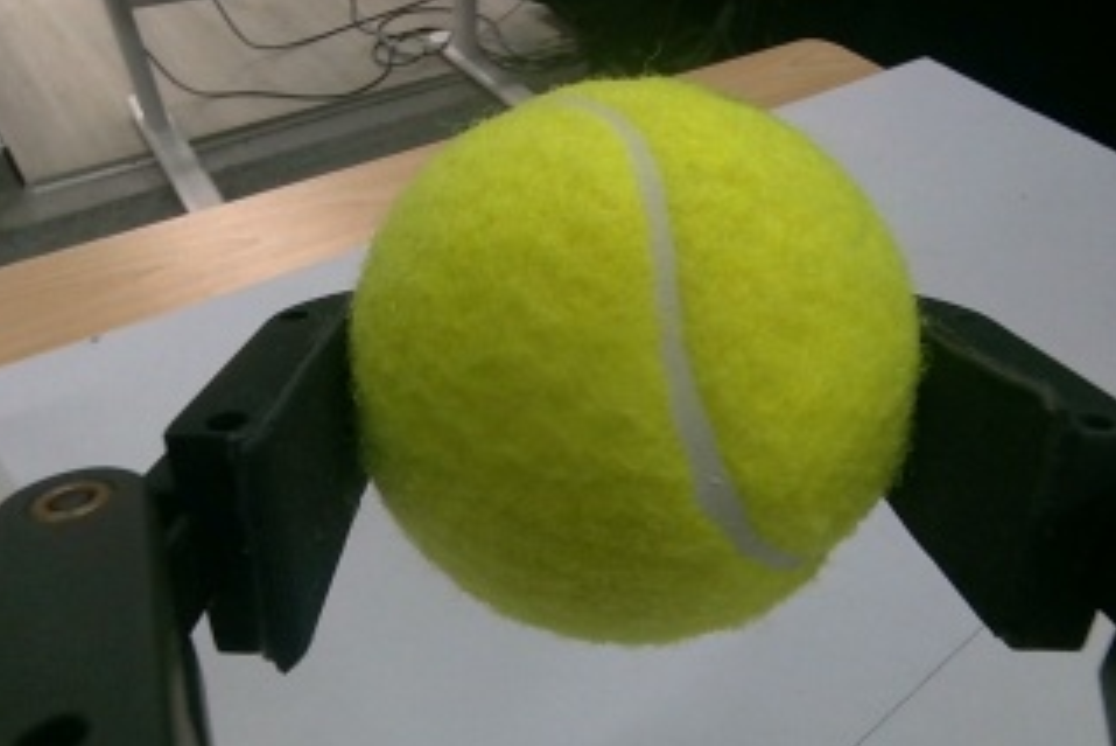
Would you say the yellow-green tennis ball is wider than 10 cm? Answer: nope
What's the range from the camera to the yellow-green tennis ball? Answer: 5.8 cm
